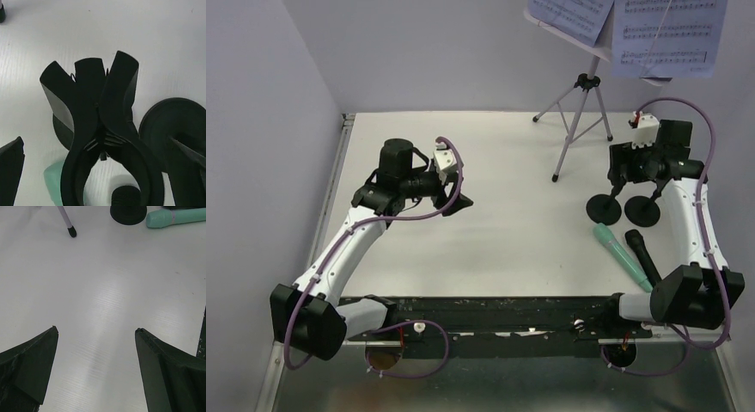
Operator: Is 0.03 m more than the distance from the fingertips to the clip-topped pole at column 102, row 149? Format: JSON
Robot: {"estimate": true}
